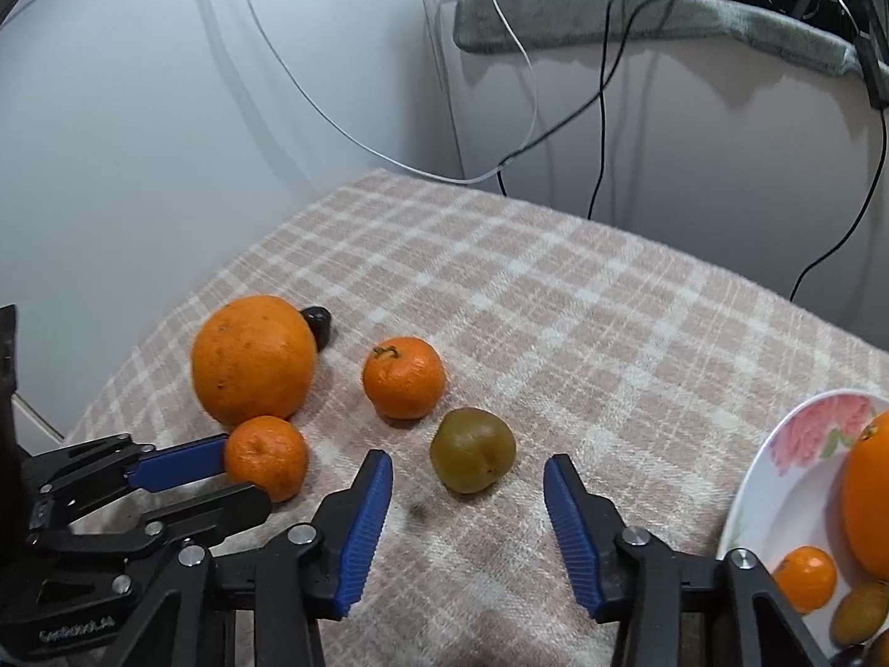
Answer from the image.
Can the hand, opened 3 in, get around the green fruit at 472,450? Yes.
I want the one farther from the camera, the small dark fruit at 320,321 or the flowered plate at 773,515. small dark fruit
